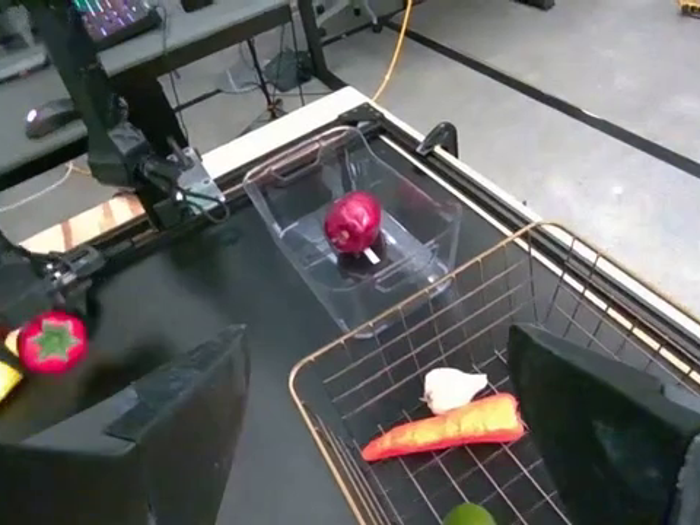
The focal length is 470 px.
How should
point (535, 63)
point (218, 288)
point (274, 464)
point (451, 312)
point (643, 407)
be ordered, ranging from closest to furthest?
point (643, 407) → point (274, 464) → point (451, 312) → point (218, 288) → point (535, 63)

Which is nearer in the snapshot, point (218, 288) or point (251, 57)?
point (218, 288)

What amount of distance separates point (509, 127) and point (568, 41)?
0.840 meters

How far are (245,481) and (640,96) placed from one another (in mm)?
2363

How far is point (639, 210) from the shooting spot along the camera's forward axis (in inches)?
66.46

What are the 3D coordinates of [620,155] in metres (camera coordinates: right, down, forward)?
(1.074, -0.427, 1.890)

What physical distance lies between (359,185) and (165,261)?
305mm

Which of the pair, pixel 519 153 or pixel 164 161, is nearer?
pixel 164 161

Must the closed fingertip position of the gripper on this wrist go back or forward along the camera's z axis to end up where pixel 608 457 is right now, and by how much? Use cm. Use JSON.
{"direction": "back", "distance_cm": 3.6}

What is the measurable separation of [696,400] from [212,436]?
0.248 feet

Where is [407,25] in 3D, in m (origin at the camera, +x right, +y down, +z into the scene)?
(0.367, -1.523, 3.036)

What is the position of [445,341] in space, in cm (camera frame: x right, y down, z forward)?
(10.3, 8.6, 51.5)

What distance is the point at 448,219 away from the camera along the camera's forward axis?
529mm

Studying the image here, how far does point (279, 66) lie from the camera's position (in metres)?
2.784

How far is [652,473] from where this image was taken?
0.065 metres

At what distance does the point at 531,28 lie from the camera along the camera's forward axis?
2.725 metres

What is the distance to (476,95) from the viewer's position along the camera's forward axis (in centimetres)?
236.2

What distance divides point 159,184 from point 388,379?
1.348ft

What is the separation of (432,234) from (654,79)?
2212 millimetres

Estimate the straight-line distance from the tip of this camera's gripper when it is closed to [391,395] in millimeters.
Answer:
394

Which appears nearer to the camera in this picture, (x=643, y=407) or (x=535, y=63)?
(x=643, y=407)

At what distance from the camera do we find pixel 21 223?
7.374ft

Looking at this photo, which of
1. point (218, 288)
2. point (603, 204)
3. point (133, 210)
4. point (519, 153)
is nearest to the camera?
point (218, 288)

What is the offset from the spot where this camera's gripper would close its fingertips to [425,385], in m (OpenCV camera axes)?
(0.063, 0.099, 0.343)

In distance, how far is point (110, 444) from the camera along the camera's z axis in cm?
5.6

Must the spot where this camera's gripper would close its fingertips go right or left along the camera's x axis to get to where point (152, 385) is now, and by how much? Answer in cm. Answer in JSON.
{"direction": "left", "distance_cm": 3.9}

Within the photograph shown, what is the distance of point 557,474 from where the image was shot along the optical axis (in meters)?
0.087
